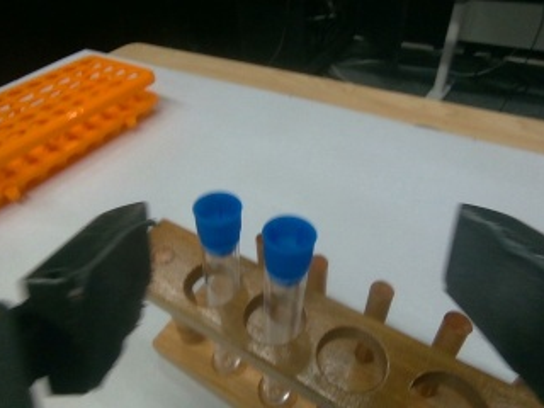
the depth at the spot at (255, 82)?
513 millimetres.
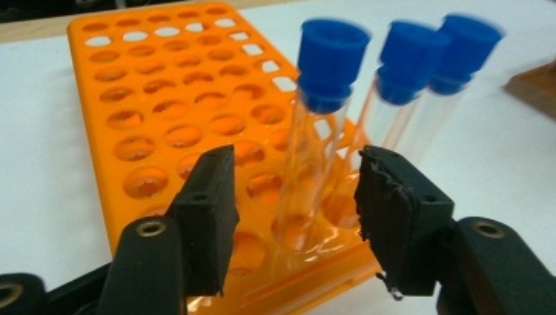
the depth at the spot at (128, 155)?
149 millimetres.
